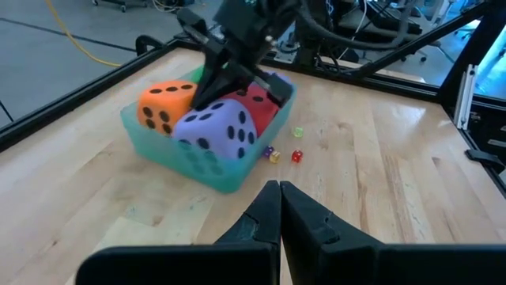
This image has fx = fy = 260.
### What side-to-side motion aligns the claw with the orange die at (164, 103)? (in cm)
12.8 centimeters left

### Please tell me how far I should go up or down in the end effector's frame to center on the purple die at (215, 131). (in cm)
3.3 centimeters down

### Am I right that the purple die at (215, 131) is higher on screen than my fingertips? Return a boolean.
True

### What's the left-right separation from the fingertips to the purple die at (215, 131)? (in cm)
5.8 centimeters left

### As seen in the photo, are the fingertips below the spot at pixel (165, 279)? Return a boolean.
False

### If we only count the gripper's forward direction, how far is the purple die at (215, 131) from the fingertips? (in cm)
19.5 centimeters

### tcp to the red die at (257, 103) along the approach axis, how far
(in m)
0.266 meters

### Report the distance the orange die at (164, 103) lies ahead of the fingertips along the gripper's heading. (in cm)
23.2 centimeters

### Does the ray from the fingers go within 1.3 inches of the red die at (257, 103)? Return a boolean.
True

